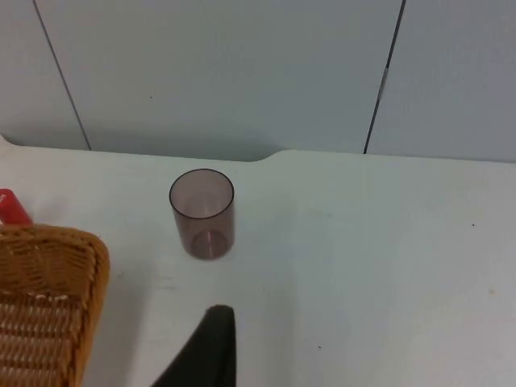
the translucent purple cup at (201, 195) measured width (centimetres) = 6.4
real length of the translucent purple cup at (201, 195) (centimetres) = 10.6
